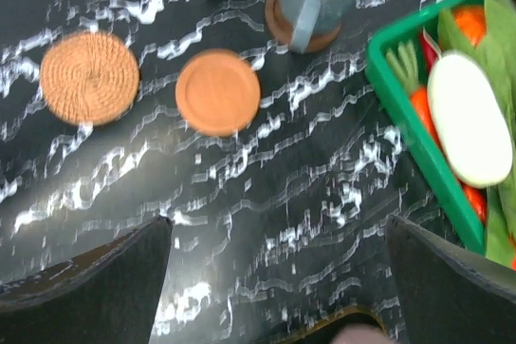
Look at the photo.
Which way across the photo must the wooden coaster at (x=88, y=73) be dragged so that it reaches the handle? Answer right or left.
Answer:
right
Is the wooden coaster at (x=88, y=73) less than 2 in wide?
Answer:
no
